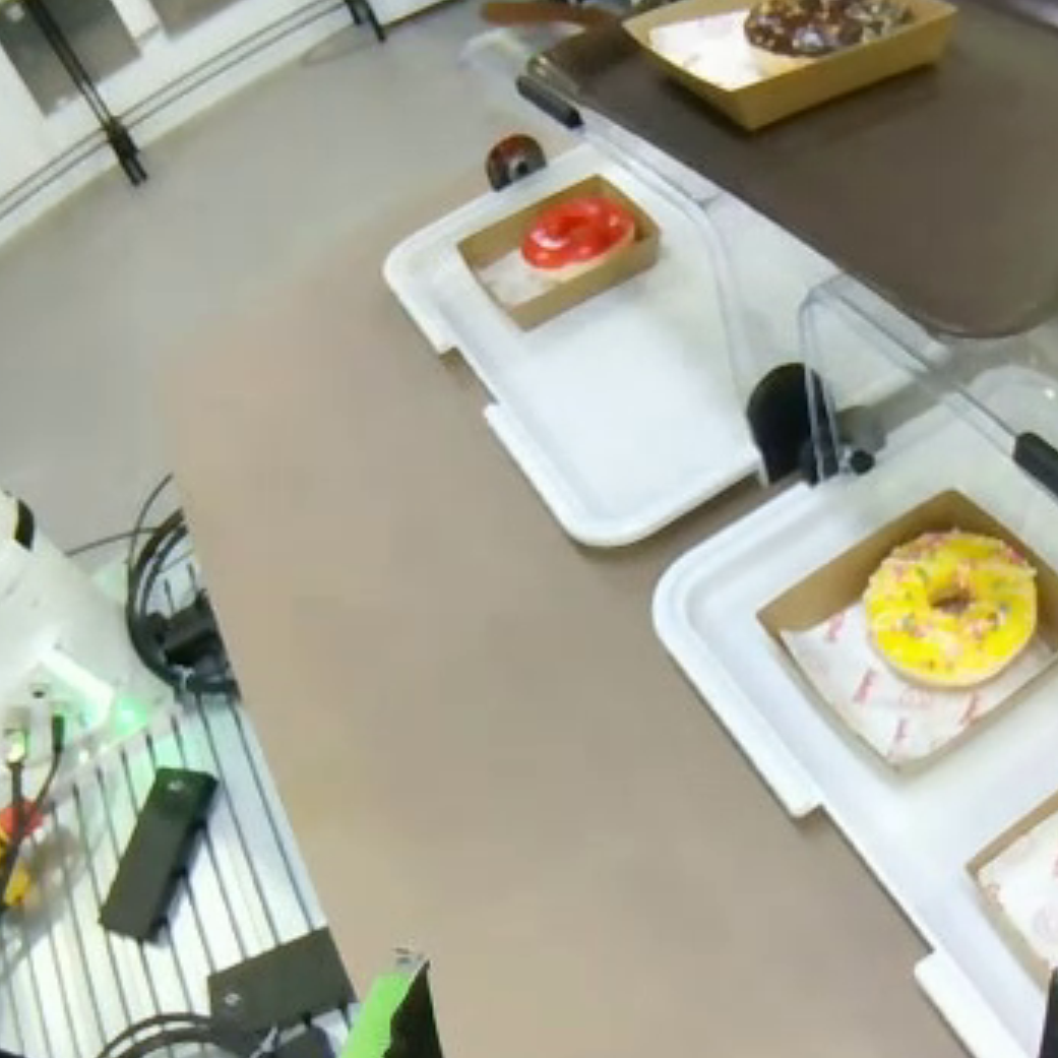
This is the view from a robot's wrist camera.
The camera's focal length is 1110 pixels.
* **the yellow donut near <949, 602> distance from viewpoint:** 58.4 centimetres.
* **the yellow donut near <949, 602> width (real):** 9.3 centimetres.
